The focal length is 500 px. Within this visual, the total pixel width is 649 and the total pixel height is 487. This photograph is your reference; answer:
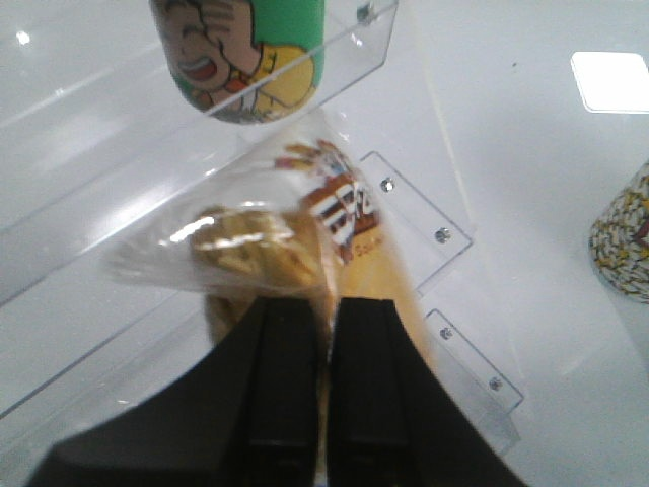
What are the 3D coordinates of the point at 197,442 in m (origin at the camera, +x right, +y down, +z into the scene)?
(-0.017, 0.029, 0.065)

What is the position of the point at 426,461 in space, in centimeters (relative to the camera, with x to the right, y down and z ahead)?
(1.4, 3.3, 6.8)

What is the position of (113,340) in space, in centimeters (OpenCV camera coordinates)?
(-15.2, 8.5, 35.7)

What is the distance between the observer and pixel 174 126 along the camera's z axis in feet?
1.52

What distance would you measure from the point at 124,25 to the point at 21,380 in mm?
363

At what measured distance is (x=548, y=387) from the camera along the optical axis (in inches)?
13.91

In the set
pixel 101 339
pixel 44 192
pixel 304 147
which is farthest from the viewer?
pixel 44 192

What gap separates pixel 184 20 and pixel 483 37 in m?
0.44

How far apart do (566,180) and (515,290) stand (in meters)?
0.12

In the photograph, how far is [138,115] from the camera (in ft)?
1.54

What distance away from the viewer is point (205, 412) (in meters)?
0.07

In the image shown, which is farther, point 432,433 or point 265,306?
point 265,306

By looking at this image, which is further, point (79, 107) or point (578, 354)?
point (79, 107)

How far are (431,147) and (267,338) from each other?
0.38 m

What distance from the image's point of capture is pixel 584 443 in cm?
33.6

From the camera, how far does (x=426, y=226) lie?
0.41 m

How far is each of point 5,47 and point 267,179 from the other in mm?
469

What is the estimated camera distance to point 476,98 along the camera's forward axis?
19.22 inches

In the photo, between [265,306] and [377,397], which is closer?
[377,397]

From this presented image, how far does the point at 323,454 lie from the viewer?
0.09 m

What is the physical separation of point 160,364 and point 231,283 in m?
0.24

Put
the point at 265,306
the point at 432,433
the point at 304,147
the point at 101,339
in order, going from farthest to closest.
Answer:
1. the point at 101,339
2. the point at 304,147
3. the point at 265,306
4. the point at 432,433

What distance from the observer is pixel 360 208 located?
0.540 ft
